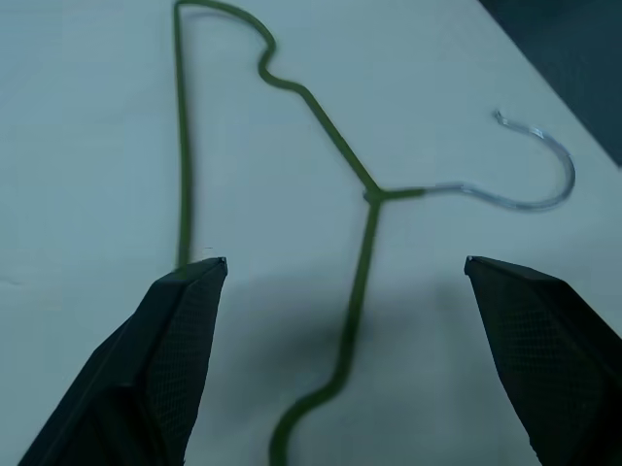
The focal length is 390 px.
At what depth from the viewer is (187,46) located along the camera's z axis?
0.656ft

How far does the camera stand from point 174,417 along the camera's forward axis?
0.066 m

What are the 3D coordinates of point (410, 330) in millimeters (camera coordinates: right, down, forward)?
(33, 31, 122)

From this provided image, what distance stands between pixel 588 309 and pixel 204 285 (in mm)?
75

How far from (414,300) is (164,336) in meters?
0.087

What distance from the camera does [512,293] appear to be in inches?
3.17

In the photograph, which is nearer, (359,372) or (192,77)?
(359,372)

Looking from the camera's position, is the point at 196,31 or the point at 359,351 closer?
the point at 359,351

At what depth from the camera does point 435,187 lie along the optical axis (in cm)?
15.5

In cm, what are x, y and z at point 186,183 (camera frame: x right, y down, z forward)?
(-5.0, -2.1, 15.8)

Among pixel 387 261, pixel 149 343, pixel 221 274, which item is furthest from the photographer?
pixel 387 261

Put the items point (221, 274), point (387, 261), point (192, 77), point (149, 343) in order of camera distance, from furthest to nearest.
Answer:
point (192, 77) → point (387, 261) → point (221, 274) → point (149, 343)

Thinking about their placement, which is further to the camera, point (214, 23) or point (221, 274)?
point (214, 23)

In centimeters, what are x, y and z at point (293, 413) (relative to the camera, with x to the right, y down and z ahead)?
(-0.4, 5.1, 10.9)

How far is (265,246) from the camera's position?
139 millimetres

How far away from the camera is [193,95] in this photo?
18.1 centimetres

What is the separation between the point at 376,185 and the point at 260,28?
12.1cm

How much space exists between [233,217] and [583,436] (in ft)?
0.388

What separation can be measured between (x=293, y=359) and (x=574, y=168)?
0.466 ft

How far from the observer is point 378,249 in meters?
0.140

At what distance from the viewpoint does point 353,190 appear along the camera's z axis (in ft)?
0.506

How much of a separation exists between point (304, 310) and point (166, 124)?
107 millimetres

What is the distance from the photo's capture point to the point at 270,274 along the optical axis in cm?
13.2
